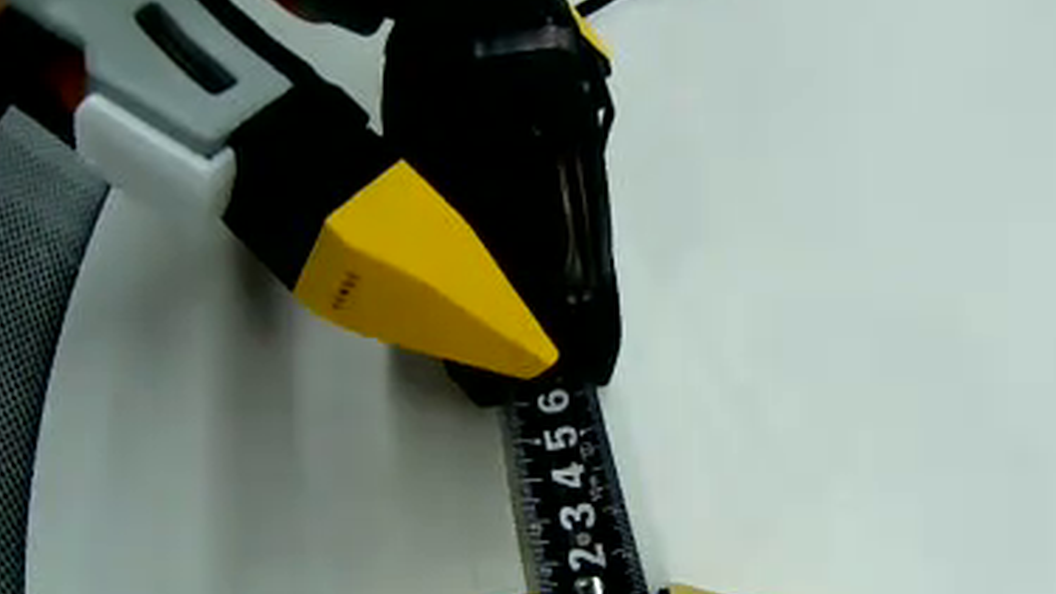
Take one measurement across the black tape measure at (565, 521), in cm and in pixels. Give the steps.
True span ~ 2.3 cm
Edge pixels: (520, 533), (624, 506)
Span in pixels = sqrt((624 - 520)**2 + (533 - 506)**2) = 107 px
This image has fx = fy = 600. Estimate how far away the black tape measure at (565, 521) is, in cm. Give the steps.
Distance = focal length * true span / span in pixels = 600 * 2.3 / 107 = 12.9 cm
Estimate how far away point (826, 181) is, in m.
0.19
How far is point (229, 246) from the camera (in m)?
0.19
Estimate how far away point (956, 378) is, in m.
0.15
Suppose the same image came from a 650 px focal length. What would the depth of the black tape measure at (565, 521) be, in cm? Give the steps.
Distance = focal length * true span / span in pixels = 650 * 2.3 / 107 = 14.0 cm
